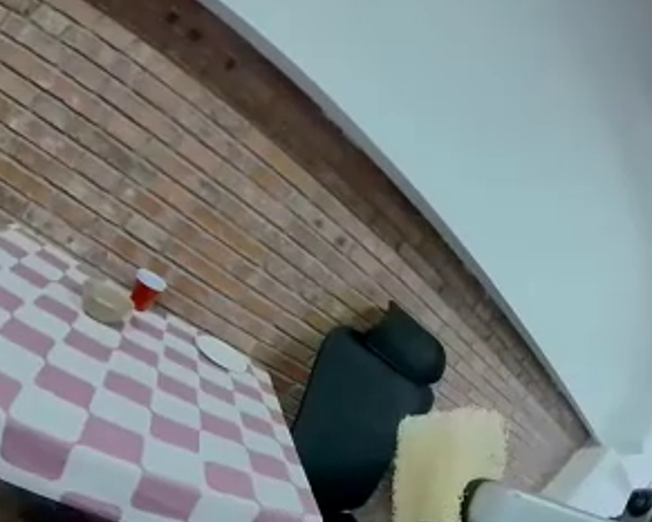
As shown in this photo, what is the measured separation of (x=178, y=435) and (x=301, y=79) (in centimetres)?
83.3

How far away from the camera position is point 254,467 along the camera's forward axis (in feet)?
1.71

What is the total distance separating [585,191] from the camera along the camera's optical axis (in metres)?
1.17

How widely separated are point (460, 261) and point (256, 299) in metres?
0.74

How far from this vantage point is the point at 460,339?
128.3 centimetres

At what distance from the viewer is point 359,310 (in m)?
1.13

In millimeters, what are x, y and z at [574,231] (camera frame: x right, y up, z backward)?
(984, 174, -1190)

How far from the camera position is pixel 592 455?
177.4 cm

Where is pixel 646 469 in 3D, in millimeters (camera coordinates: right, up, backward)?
(2916, -1697, -1844)

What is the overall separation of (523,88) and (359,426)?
124.0cm

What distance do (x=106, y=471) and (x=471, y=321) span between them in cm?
128.9

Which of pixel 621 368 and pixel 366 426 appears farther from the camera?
pixel 621 368

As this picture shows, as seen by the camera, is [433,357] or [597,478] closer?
[433,357]

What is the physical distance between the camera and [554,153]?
3.588ft

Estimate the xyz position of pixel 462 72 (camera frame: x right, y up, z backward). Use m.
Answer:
(0.374, 0.572, -0.947)

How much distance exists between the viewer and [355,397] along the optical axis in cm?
98.0

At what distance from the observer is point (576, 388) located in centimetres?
142.2

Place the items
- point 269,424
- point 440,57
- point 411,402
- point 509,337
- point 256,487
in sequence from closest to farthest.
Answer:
point 256,487, point 269,424, point 440,57, point 411,402, point 509,337

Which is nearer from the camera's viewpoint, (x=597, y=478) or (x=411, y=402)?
(x=411, y=402)

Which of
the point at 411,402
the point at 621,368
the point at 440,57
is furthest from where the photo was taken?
the point at 621,368

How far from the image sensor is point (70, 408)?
0.39 meters

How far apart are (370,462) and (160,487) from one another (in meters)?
0.83

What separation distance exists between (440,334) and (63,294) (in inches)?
46.78
